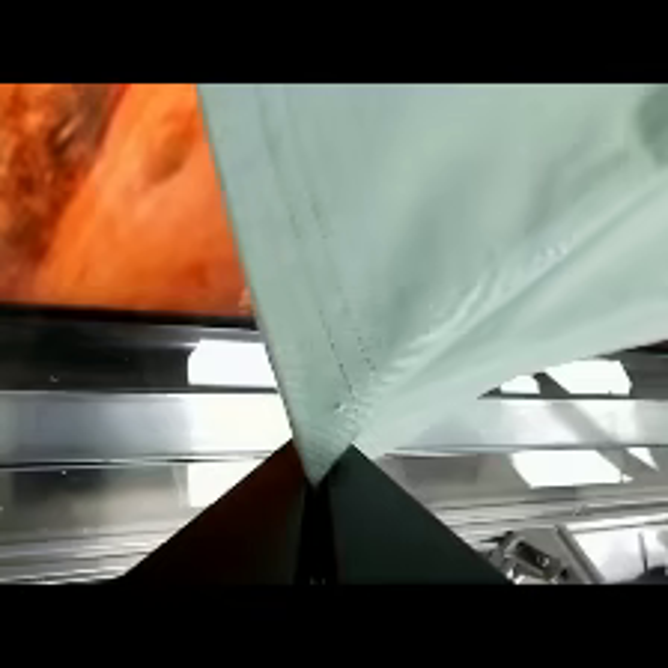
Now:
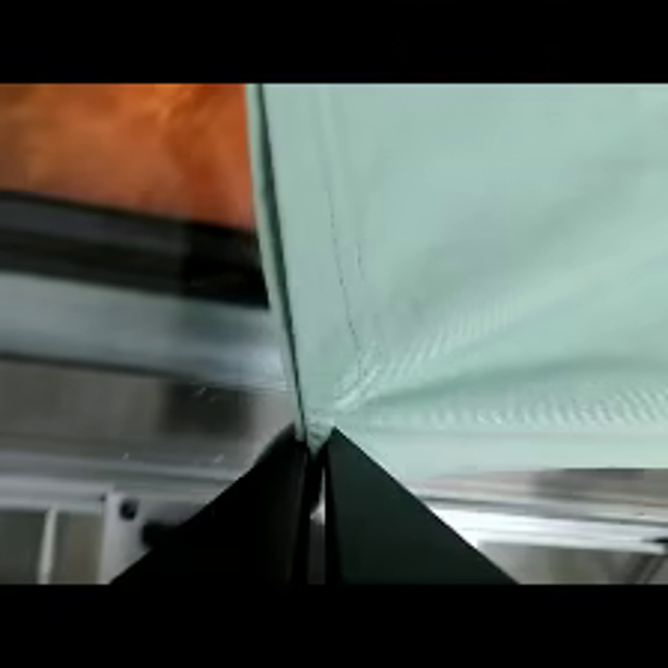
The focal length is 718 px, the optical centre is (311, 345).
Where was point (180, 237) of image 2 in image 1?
[35, 334]
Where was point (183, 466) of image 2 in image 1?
[55, 536]
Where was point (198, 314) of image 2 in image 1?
[60, 402]
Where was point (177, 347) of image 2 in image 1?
[40, 434]
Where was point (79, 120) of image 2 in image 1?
out of view
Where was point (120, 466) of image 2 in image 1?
out of view
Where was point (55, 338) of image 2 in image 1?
out of view
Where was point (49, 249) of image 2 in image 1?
out of view
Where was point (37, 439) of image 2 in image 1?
out of view
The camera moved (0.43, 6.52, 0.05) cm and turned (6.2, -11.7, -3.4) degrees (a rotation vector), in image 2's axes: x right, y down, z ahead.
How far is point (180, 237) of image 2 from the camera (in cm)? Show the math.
Match in image 1: (35, 334)
Lens distortion: small
With the camera's turn undone = (35, 334) rotated by (-6.2, 11.7, 3.4) degrees = (191, 399)
Shift in y = 399 - 237 = 162 px
Pixels from centre = 399 - 345 = 54 px
Depth = (focal length * move down - pixels from centre * move ahead) / shift = (718 * 6.52 - 54 * 0.05) / 162 = (4681.36 - 2.7) / 162 = 4678.66 / 162 = 28.9 cm
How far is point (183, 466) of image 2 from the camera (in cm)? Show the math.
Match in image 1: (55, 536)
Lens distortion: small
With the camera's turn undone = (55, 536) rotated by (-6.2, 11.7, 3.4) degrees = (193, 599)
Shift in y = 599 - 466 = 133 px
Pixels from centre = 599 - 345 = 254 px
Depth = (focal length * move down - pixels from centre * move ahead) / shift = (718 * 6.52 - 254 * 0.05) / 133 = (4681.36 - 12.7) / 133 = 4668.66 / 133 = 35.1 cm
